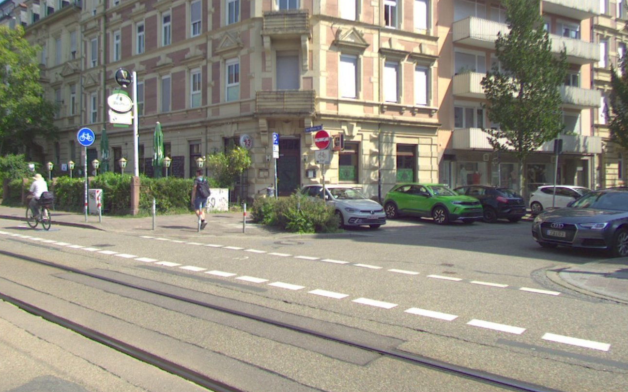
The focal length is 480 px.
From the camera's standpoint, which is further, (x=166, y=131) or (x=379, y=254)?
(x=166, y=131)

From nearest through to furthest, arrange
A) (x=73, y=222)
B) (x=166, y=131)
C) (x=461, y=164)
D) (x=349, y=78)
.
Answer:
(x=73, y=222)
(x=349, y=78)
(x=166, y=131)
(x=461, y=164)

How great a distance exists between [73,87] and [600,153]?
3629 centimetres

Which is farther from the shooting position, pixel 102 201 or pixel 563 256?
pixel 102 201

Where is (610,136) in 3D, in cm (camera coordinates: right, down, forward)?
(1938, -384, 3383)

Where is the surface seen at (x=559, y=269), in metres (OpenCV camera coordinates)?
(4.37, 1.27, 9.26)

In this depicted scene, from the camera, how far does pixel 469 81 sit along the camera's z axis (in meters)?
25.4

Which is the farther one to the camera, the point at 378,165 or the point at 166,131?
the point at 166,131

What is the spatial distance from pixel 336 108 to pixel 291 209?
9.26 metres

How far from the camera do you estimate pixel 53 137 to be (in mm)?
31924

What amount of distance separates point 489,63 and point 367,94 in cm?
894

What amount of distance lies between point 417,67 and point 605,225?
16202 millimetres

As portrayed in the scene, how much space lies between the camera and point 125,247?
10931 mm

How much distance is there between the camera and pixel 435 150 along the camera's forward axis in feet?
84.6

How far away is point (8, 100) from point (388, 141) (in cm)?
2622

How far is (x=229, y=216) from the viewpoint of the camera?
19.5m

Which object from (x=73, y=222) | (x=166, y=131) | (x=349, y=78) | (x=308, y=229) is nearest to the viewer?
(x=308, y=229)

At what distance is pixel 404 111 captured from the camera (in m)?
24.5

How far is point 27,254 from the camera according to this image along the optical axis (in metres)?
9.49

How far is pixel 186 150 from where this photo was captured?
2522 cm

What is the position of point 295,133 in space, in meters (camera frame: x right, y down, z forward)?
(-0.88, -2.77, 21.90)

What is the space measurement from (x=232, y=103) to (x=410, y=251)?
14202 millimetres

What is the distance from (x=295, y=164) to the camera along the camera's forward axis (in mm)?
22306
